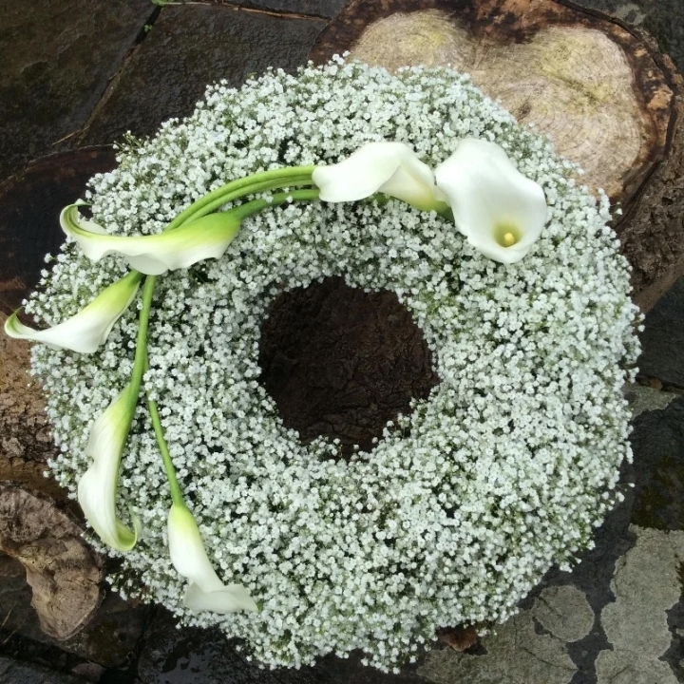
Input: Longest visible extent of the calla lily flower seen at (155, 245)?
Output: 4.6 inches
Input: Wider than 44 inches? I mean the gypsophila wreath.
Output: no
Input: Give the 3D distance separating the calla lily flower seen at (155, 245) and the gypsophila wreath seen at (226, 428).
Output: 6.6 inches
